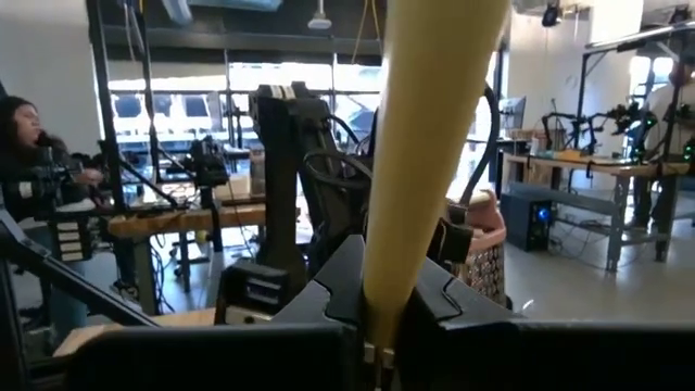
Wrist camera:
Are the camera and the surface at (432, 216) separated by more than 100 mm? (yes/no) no
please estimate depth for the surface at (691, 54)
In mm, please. Estimated at 2842 mm.
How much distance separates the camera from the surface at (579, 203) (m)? Looks like 3.058 m.
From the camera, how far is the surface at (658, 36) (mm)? Roughly 3125 mm.
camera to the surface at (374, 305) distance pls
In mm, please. I'd say 71 mm.
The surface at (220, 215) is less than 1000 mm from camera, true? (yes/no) no
